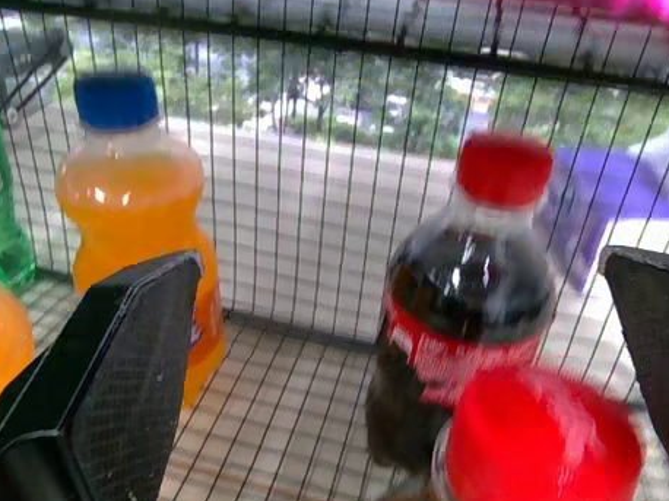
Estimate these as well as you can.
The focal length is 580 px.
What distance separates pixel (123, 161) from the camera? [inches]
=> 9.1 in.
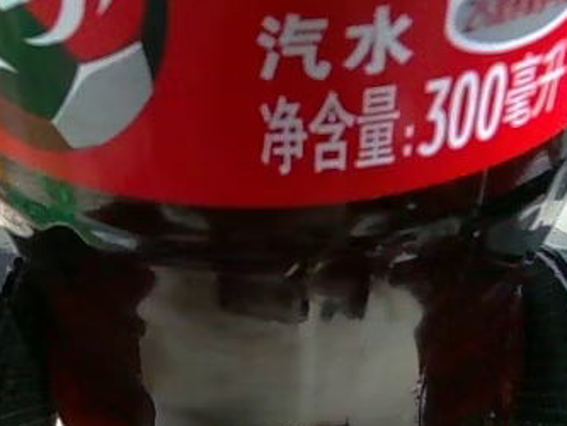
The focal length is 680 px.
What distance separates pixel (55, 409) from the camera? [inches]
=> 3.2 in.
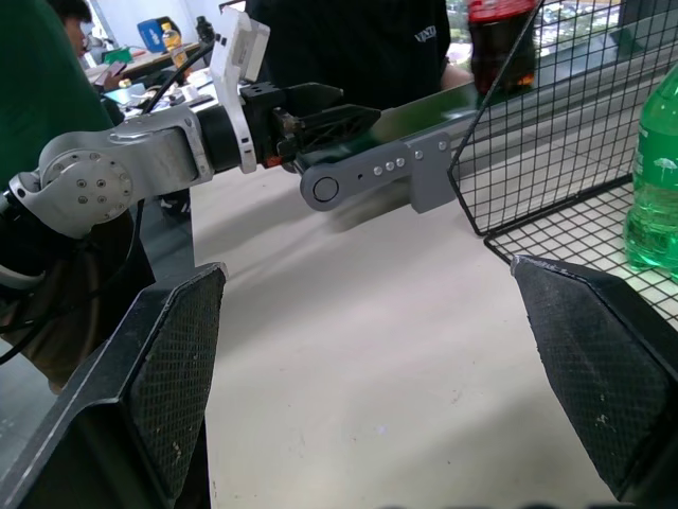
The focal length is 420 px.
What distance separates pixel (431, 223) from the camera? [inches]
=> 14.4 in.
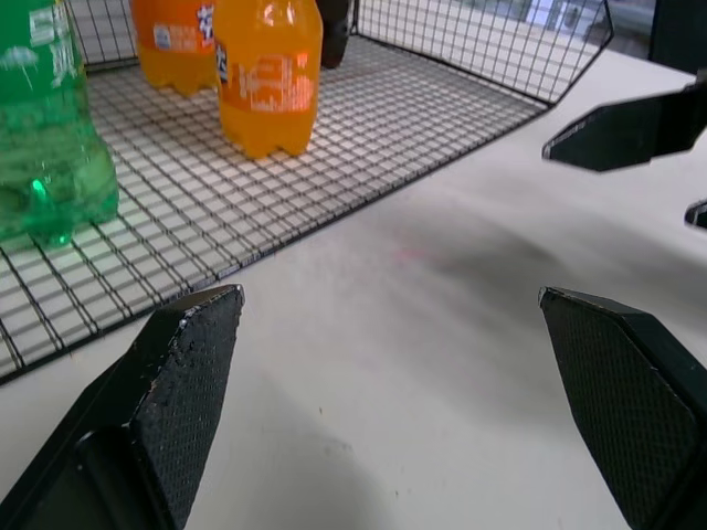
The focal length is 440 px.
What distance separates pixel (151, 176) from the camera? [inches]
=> 9.5 in.
